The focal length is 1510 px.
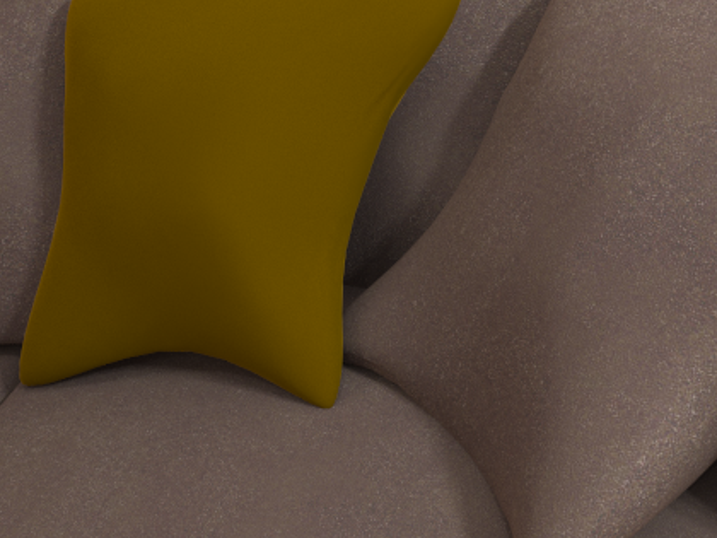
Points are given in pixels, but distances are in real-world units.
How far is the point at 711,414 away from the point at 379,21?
682 millimetres

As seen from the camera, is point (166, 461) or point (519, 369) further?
point (166, 461)

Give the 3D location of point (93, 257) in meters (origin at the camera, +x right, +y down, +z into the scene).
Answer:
(-0.33, -0.02, 1.98)

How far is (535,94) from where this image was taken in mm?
1675

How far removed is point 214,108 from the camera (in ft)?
6.01

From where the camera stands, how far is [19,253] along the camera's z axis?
7.12 ft

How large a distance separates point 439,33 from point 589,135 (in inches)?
13.4

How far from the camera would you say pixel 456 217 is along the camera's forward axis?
175 centimetres

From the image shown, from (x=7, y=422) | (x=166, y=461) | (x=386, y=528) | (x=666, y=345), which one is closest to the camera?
(x=666, y=345)

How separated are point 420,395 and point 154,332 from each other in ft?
1.31

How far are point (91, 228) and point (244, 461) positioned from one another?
40 cm

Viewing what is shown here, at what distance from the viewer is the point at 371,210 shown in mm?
2047

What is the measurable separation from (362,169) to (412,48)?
0.16 metres

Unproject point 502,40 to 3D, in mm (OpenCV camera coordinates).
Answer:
(185, -296, 1941)

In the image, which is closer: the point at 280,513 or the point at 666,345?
the point at 666,345

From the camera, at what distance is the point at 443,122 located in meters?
1.97

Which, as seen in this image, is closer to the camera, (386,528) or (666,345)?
(666,345)

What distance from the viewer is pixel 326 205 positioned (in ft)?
5.99

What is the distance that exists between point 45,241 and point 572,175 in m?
0.90

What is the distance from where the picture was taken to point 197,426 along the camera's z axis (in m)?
1.86

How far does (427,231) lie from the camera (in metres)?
1.86

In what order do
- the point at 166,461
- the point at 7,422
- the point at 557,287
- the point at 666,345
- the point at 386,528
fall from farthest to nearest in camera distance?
the point at 7,422
the point at 166,461
the point at 386,528
the point at 557,287
the point at 666,345

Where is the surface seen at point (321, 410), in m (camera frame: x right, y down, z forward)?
(-0.04, 0.16, 1.81)
